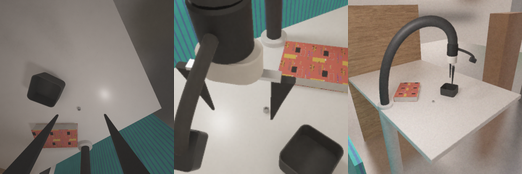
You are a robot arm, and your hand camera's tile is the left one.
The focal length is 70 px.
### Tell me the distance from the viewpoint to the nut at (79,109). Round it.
0.32 m from the camera.

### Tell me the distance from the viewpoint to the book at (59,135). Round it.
0.33 m from the camera.

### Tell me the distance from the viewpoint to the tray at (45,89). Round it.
0.27 m from the camera.

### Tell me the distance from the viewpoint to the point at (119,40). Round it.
0.22 m from the camera.

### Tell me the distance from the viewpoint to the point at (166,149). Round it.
0.38 m from the camera.

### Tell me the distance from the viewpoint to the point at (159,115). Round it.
1.38 m from the camera.

